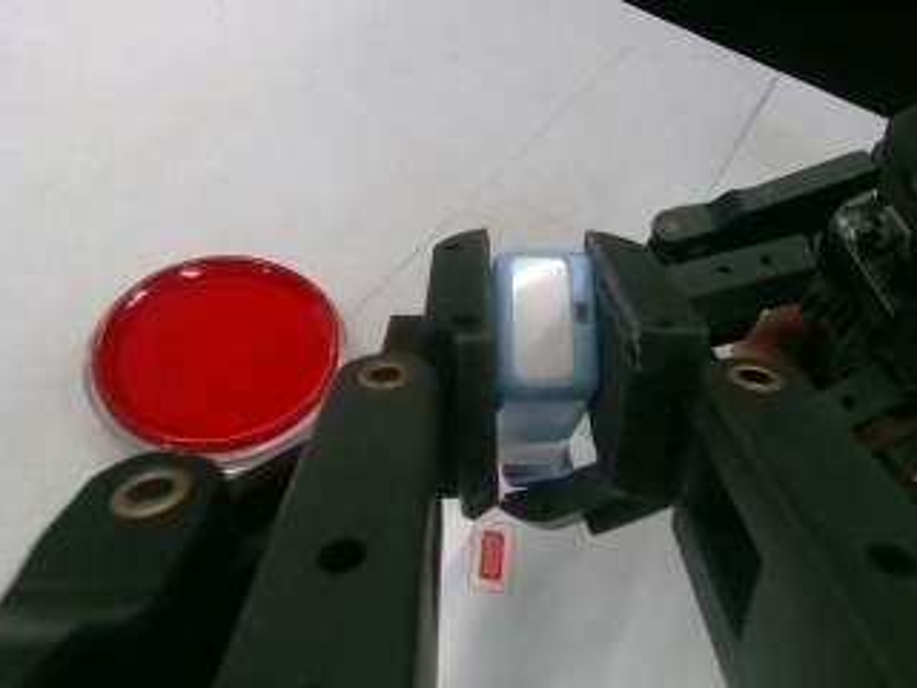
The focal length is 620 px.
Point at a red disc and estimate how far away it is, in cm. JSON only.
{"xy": [216, 348], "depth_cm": 20.2}
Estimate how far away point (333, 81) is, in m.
0.319
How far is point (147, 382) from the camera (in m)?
0.190
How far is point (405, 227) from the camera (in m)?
0.268
